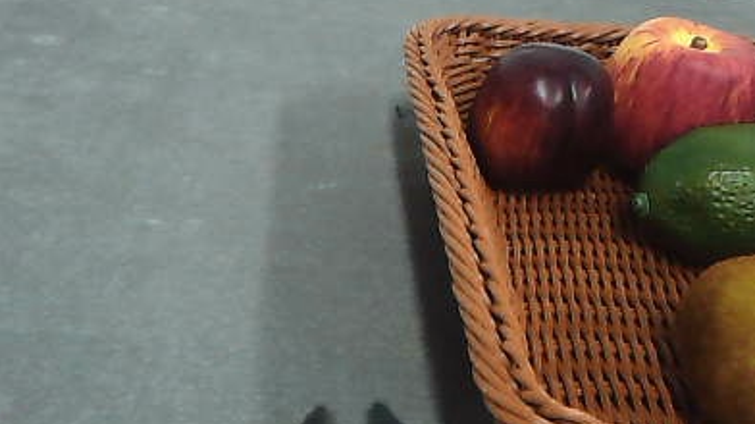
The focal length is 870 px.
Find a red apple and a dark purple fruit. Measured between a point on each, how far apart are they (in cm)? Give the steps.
Red apple: pixel (684, 81), depth: about 37.0 cm
Dark purple fruit: pixel (544, 112), depth: about 36.7 cm
Difference in the image plane: about 6.1 cm
Depth difference = 37.0 - 36.7 = 0.3 cm
Total distance = sqrt(difference in the image plane^2 + depth difference^2) = sqrt(6.1^2 + 0.3^2) = 6.1 cm
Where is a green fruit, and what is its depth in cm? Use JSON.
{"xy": [740, 191], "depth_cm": 33.1}
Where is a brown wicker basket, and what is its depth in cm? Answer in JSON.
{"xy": [530, 280], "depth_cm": 33.6}
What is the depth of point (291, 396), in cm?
28.7
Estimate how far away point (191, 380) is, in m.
0.29
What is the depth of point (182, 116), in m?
0.45
